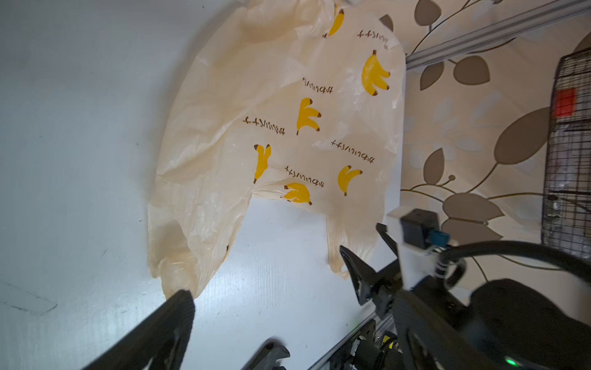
### Report the distance the plastic bag at (x=284, y=126) lies ahead of the fingertips along the gripper's heading.
[1] 12 cm [2] 24 cm
2

### Robot, how far up or down in your own frame do you need to shift to line up with the plastic bag at (x=284, y=126)?
[1] down: 2 cm [2] up: 2 cm
2

### Where's the banana at (x=372, y=73) relative to you, gripper frame, all three ways?
[1] left: 13 cm, down: 9 cm, forward: 32 cm [2] right: 13 cm, down: 9 cm, forward: 32 cm [3] left: 13 cm, up: 9 cm, forward: 32 cm [4] right: 13 cm, up: 9 cm, forward: 32 cm
4

